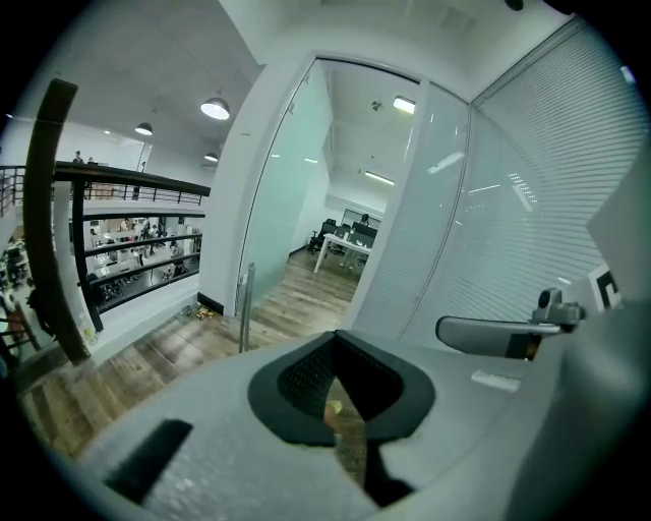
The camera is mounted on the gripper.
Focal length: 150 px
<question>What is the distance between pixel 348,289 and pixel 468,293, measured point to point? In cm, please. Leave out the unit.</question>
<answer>212.7</answer>
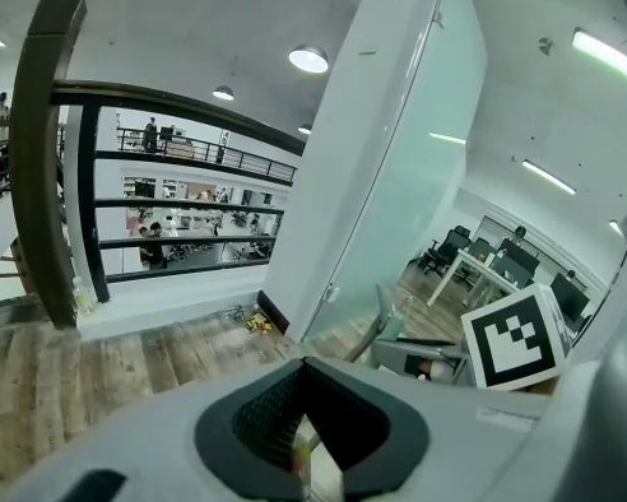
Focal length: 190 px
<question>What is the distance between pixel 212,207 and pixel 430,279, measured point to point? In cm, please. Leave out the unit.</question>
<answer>365.7</answer>
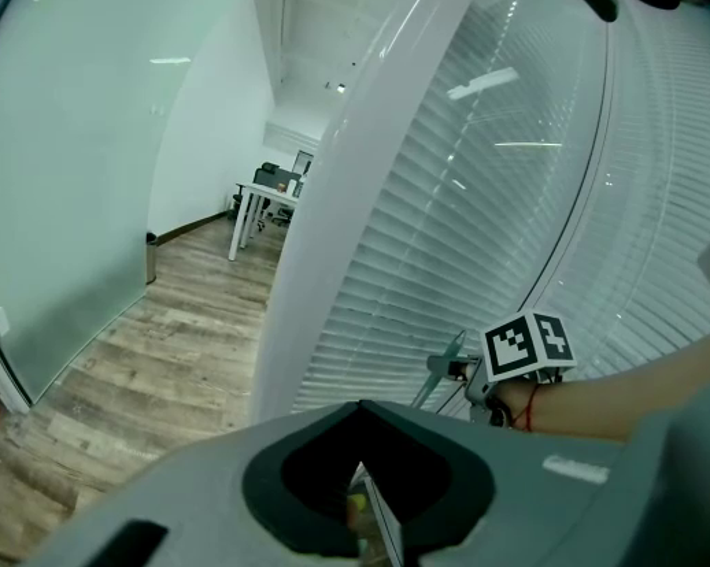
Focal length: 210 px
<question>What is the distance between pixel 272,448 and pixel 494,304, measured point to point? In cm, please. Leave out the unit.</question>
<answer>44.7</answer>
